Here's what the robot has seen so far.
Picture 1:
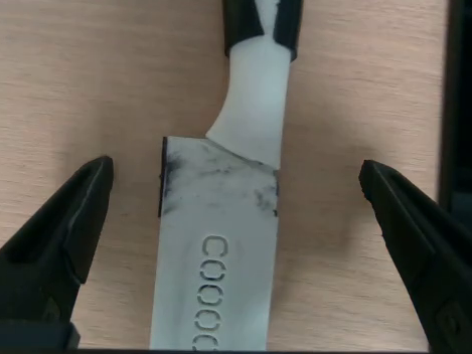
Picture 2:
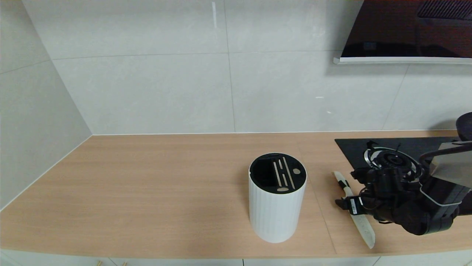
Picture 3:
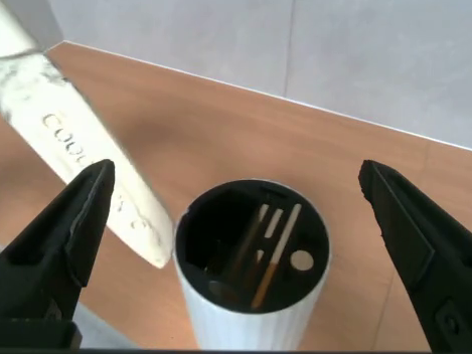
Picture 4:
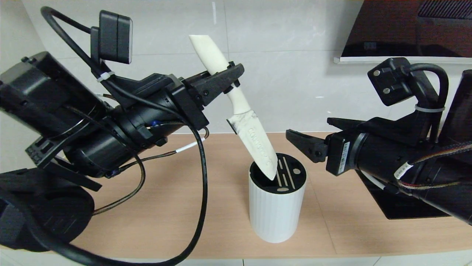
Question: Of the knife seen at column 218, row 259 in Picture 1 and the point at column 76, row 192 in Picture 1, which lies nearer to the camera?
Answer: The point at column 76, row 192 in Picture 1

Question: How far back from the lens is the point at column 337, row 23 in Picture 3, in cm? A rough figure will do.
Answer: 60 cm

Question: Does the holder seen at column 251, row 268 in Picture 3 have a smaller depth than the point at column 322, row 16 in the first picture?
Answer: No

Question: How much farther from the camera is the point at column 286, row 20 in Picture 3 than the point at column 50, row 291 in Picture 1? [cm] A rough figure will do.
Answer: 57 cm

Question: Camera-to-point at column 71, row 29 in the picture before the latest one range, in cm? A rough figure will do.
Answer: 101 cm

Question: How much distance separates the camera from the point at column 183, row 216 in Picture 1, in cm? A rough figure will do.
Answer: 13 cm

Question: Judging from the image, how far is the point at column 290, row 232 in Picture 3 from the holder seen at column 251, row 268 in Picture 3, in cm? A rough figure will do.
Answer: 5 cm

